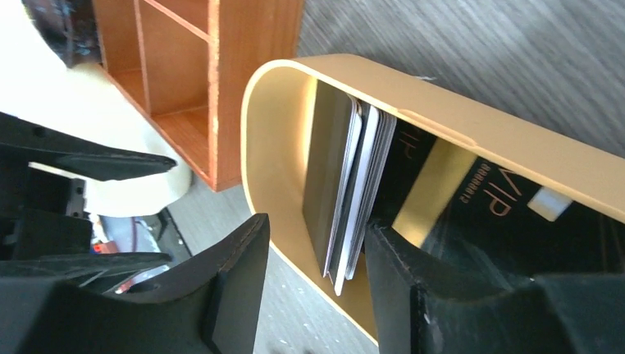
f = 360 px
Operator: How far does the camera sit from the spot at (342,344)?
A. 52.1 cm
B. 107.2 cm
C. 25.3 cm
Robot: C
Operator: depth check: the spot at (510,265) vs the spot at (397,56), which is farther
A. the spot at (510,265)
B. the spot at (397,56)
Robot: B
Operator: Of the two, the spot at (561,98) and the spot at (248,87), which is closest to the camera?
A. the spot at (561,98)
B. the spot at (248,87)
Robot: A
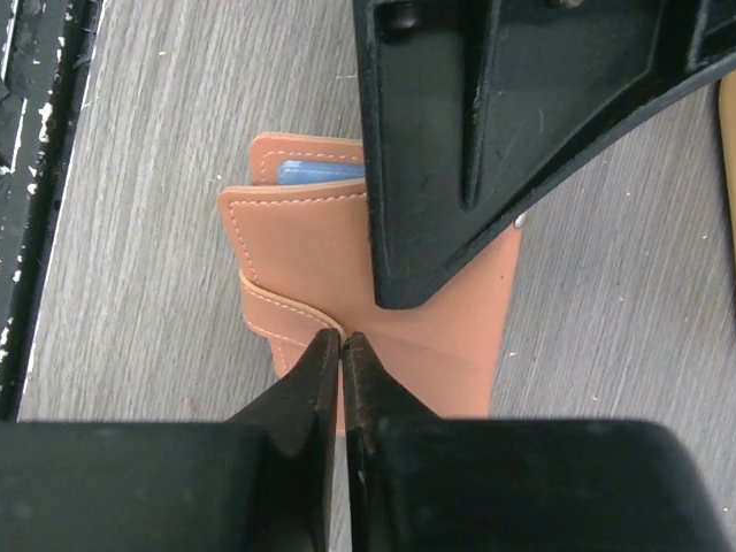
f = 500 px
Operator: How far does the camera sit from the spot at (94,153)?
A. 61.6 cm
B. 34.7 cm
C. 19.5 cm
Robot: C
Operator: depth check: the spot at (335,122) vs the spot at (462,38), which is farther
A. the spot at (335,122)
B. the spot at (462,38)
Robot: A
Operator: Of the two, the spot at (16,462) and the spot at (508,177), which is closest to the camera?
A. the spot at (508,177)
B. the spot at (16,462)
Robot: B
